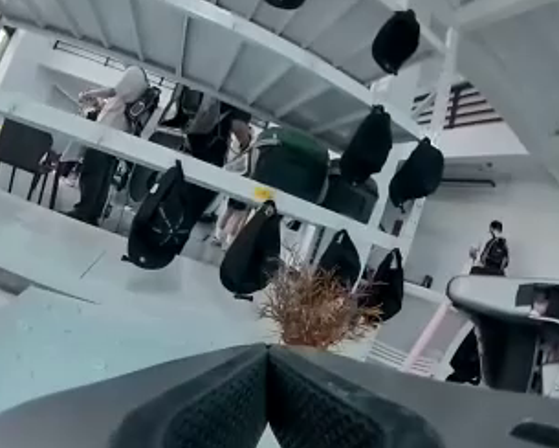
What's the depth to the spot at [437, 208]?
Roughly 4439 millimeters.
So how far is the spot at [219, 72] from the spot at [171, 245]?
~772 millimeters
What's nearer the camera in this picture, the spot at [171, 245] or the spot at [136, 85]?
The spot at [171, 245] sits closer.
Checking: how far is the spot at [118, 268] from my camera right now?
It's about 785 millimeters away.
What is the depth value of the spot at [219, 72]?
1025 millimeters, roughly.
